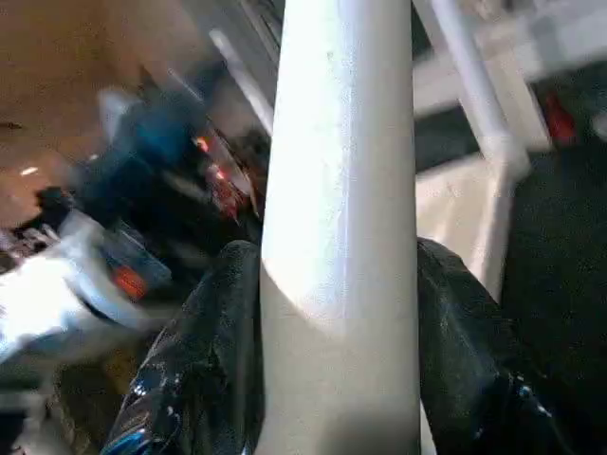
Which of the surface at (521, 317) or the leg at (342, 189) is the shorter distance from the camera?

The leg at (342, 189).

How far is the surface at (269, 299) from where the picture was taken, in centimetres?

8.5 cm.

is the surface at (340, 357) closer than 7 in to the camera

Yes.

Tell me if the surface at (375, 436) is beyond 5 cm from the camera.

Yes.

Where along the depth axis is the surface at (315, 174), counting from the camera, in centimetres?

8.7 cm.

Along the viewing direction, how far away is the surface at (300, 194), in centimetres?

8.7 cm.

